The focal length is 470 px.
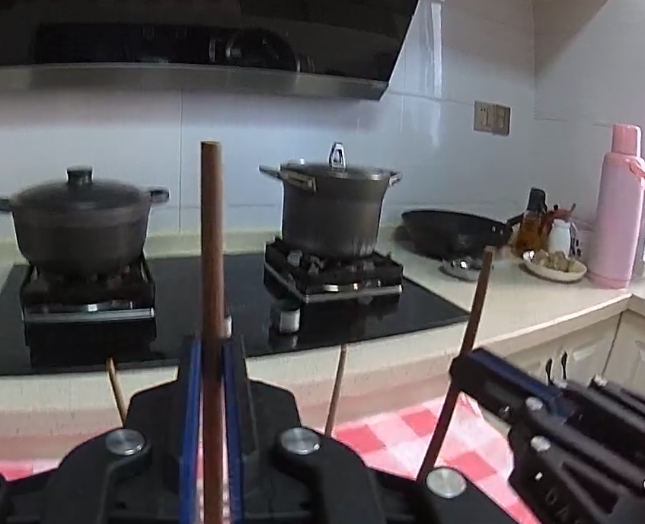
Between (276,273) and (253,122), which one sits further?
(253,122)

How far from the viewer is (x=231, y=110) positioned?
3.412 feet

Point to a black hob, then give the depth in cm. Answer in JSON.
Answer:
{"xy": [250, 313], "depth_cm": 75.2}

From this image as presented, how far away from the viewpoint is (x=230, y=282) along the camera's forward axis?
2.869 ft

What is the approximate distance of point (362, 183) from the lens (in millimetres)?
815

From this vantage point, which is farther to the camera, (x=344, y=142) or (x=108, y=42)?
(x=344, y=142)

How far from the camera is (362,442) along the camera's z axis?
2.018ft

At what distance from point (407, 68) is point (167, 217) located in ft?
2.538

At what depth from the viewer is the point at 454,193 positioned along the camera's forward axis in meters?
1.428

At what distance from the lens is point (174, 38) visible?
2.623ft

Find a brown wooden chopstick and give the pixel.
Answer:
(212, 266)

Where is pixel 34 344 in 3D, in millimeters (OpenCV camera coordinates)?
(-388, 121, 552)

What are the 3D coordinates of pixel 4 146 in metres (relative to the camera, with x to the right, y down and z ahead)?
(-0.671, -0.248, 0.818)

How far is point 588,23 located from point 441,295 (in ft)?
3.597

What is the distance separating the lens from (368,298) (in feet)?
2.861

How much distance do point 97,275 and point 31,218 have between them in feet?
0.465

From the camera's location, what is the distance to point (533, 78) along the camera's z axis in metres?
1.479

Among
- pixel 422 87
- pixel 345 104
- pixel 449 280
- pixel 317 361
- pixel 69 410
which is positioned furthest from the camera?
pixel 422 87

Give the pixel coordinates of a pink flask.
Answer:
[620,213]

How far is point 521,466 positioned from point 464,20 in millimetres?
1447
